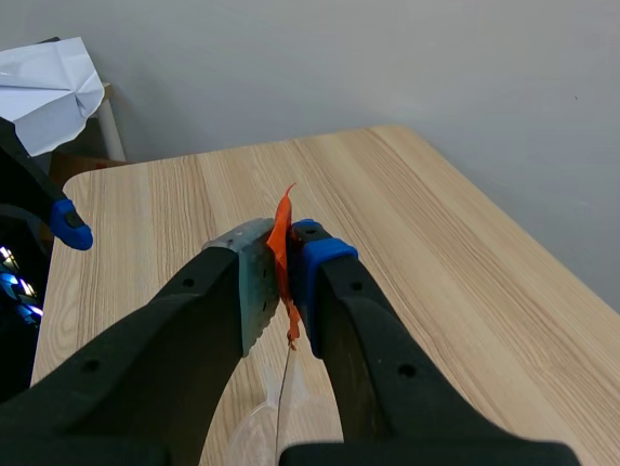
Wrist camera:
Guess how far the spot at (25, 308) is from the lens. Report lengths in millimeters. 1100mm
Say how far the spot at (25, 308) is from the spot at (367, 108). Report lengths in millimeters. 987mm
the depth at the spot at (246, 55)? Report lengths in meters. 0.793m
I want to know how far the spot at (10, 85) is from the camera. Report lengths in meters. 0.753m
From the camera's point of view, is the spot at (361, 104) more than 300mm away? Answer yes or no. yes
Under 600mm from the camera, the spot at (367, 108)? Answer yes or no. no
